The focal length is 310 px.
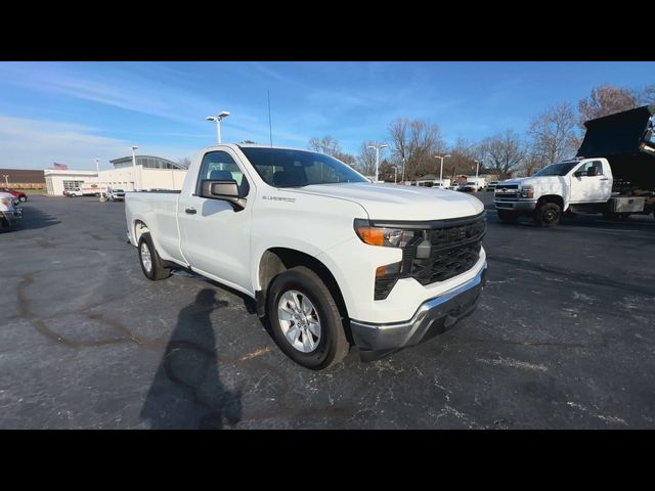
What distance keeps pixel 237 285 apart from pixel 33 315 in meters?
2.88

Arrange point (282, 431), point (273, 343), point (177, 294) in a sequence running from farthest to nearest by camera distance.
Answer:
point (177, 294) > point (273, 343) > point (282, 431)

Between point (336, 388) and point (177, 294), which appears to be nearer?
point (336, 388)

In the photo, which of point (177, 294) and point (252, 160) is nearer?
point (252, 160)

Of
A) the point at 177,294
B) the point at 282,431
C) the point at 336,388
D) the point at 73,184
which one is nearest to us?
the point at 282,431

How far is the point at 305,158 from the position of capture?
3.77m

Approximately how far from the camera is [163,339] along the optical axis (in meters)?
3.33

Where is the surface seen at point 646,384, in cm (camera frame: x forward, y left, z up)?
(252, -255, -111)

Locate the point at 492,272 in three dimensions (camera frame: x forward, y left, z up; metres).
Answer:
(5.72, -3.00, -0.49)

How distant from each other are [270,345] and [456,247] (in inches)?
79.1

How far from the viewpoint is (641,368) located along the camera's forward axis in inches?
107

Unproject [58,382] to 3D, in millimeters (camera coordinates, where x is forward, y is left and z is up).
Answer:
(2594, 2212, -1125)

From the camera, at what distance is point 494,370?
2.73 meters

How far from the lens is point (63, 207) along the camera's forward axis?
1036 inches

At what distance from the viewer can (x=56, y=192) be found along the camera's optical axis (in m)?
66.1

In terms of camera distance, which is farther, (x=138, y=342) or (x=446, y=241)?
(x=138, y=342)

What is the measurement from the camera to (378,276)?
2154 mm

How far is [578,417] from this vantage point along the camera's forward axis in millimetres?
2172

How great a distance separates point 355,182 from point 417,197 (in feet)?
4.39

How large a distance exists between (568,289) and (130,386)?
5670 mm

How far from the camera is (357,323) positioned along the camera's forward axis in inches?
88.4

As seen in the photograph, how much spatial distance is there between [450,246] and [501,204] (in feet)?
36.7

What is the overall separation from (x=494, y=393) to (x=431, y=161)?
221 feet
